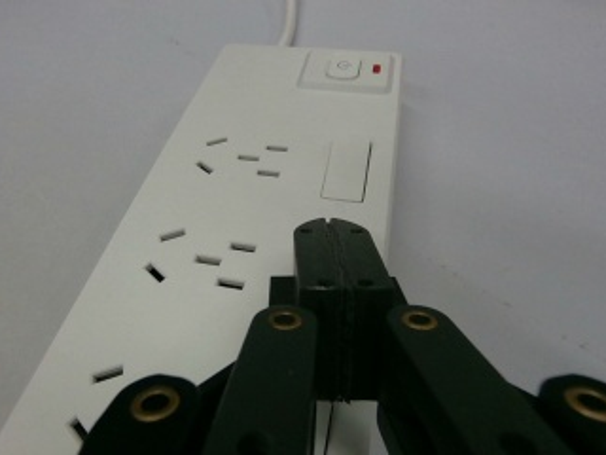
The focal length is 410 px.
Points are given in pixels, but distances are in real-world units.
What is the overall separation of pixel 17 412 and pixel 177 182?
7.9 cm

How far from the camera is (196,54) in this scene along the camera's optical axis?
0.779 feet

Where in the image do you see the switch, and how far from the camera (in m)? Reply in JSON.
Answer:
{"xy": [343, 69], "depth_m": 0.173}

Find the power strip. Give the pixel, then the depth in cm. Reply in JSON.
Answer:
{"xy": [205, 209], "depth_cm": 13.3}

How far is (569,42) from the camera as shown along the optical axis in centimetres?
22.7

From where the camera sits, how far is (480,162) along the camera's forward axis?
17.5cm

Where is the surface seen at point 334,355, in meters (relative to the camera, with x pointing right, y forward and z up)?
(0.006, 0.076, -0.024)

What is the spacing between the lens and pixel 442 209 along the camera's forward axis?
0.160m

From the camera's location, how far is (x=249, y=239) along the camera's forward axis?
125 millimetres

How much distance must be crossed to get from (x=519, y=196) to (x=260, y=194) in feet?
0.336

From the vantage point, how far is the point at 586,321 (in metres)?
0.131

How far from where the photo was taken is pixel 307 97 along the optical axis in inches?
6.55

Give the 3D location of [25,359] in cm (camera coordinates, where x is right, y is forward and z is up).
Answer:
(-8.9, 12.9, -4.2)

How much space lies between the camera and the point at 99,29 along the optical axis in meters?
0.263

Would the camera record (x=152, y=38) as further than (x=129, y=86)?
Yes

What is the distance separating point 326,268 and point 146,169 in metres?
0.127

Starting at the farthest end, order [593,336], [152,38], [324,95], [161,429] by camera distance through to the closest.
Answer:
[152,38], [324,95], [593,336], [161,429]

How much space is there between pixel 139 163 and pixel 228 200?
2.78 inches

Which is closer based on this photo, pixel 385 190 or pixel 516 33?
pixel 385 190
